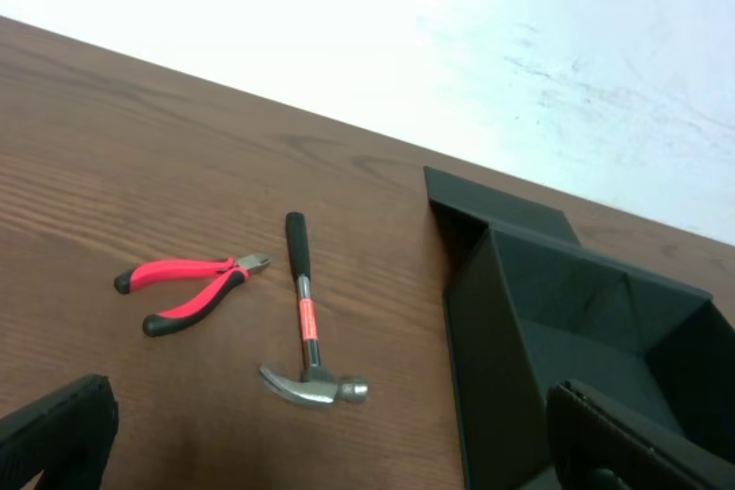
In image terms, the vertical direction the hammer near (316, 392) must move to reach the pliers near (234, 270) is up.
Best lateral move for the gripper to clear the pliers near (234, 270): right.
